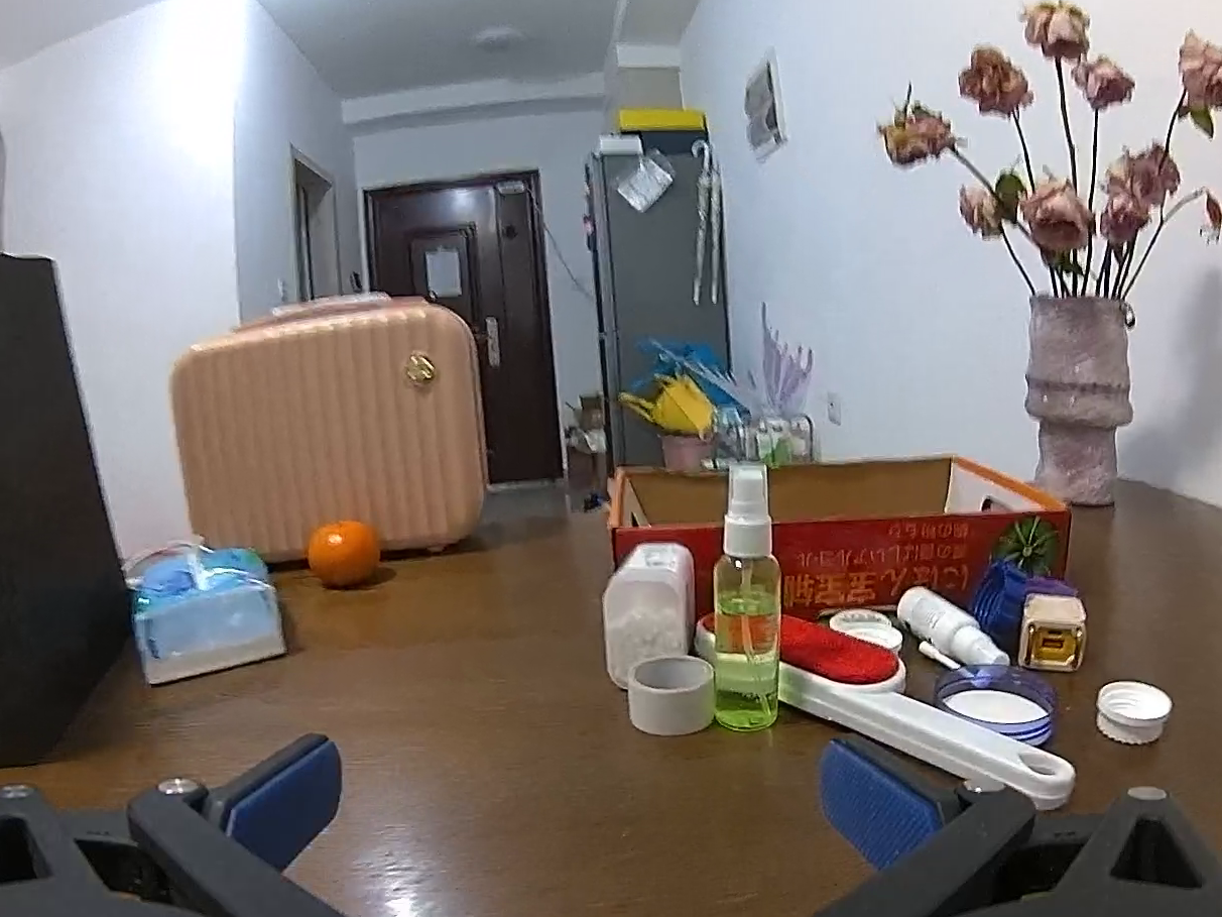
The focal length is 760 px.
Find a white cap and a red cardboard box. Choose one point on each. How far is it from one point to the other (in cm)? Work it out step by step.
White cap: pixel (746, 535), depth ≈ 33.9 cm
Red cardboard box: pixel (864, 531), depth ≈ 46.5 cm
Gap across the image ≈ 10.8 cm
Depth gap = 46.5 - 33.9 = 12.6 cm
Straight-line distance = √(gap across the image² + depth gap²) = √(10.8² + 12.6²) = 16.6 cm
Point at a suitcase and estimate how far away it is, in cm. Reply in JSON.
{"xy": [348, 412], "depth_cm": 67.0}
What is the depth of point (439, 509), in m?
0.70
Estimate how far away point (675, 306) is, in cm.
316.5
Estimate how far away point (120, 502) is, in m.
2.72
